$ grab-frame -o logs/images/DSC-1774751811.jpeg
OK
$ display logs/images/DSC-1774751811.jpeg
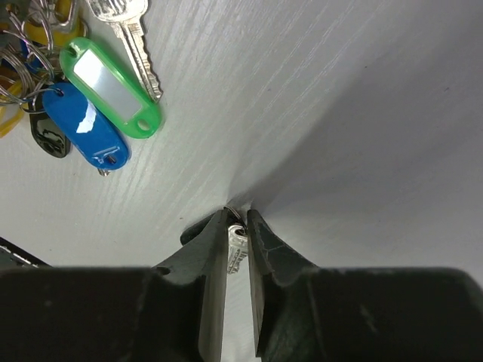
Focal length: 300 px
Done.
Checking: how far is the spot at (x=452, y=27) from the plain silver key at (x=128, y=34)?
About 0.107 m.
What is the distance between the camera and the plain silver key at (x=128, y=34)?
About 0.111 m.
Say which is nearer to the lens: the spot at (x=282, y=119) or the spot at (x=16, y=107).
The spot at (x=282, y=119).
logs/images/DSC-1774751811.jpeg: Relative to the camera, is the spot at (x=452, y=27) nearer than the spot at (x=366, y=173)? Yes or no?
Yes.
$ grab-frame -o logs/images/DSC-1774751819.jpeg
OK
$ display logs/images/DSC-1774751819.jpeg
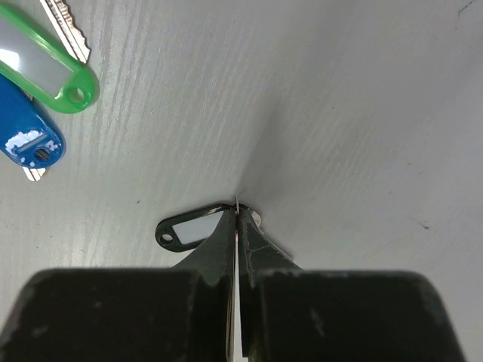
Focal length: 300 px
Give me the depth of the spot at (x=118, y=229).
About 0.156 m.
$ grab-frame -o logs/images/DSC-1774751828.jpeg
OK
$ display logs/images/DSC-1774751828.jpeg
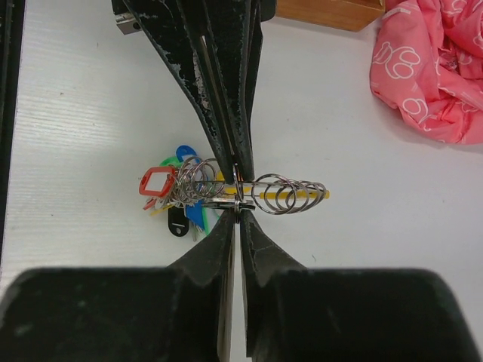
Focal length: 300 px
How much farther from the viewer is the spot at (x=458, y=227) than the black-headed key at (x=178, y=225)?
About 0.171 m.
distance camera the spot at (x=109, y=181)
About 0.271 m.
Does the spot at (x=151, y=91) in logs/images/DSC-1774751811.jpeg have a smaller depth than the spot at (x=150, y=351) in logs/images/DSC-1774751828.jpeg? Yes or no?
No.
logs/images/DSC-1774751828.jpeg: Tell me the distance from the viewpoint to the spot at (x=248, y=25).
About 0.097 m.
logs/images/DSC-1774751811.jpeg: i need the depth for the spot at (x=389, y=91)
About 0.097 m.
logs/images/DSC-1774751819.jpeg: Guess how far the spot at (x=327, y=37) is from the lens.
About 0.120 m.
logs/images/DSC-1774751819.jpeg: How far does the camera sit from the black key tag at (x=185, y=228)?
About 0.158 m.
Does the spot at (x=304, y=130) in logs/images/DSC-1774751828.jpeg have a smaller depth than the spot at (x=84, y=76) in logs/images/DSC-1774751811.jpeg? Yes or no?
No.
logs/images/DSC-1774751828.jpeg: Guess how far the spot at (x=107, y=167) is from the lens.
About 0.271 m.
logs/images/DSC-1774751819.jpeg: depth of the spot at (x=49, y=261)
About 0.164 m.
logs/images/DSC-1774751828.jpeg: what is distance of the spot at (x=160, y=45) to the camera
About 0.097 m.
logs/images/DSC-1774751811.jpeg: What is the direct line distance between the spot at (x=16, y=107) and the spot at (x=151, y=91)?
About 0.080 m.
